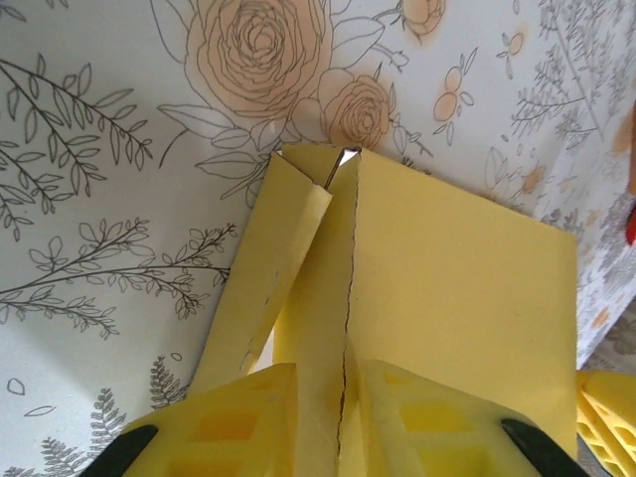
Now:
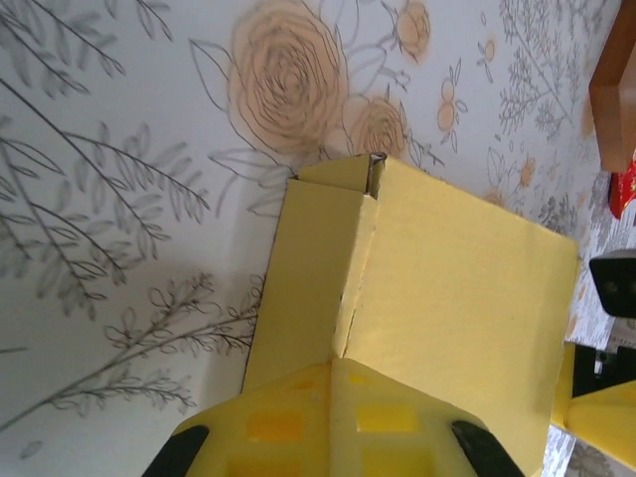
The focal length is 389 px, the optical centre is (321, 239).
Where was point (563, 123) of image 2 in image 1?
[592, 136]
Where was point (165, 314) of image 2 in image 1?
[94, 248]
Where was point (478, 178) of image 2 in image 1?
[471, 176]
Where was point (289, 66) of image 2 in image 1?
[263, 26]
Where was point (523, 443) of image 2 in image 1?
hidden
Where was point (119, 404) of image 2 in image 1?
[39, 319]
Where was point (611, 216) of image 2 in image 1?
[625, 239]
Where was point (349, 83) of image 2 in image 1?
[332, 55]
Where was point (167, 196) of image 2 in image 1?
[107, 138]
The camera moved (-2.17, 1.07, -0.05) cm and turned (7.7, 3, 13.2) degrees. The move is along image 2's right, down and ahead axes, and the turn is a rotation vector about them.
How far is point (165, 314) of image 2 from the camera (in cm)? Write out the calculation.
Match in image 1: (94, 248)
Lens distortion: small
Corrected for the turn = (94, 248) rotated by (-7.7, -3, -13.2) degrees = (75, 359)
Parallax in x = 75 - 165 = -90 px
Pixels from centre = 75 - 321 = -246 px
Depth = (focal length * move right - pixels from centre * move ahead) / parallax = (389 * (-2.17) - (-246) * (-0.05)) / (-90) = (-844.13 - 12.3) / (-90) = -856.43 / (-90) = 9.5 cm
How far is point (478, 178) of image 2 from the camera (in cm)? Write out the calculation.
Match in image 1: (471, 176)
Lens distortion: small
Corrected for the turn = (471, 176) rotated by (-7.7, -3, -13.2) degrees = (434, 200)
Parallax in x = 434 - 478 = -44 px
Pixels from centre = 434 - 321 = 113 px
Depth = (focal length * move right - pixels from centre * move ahead) / parallax = (389 * (-2.17) - 113 * (-0.05)) / (-44) = (-844.13 - (-5.65)) / (-44) = -838.48 / (-44) = 19.1 cm
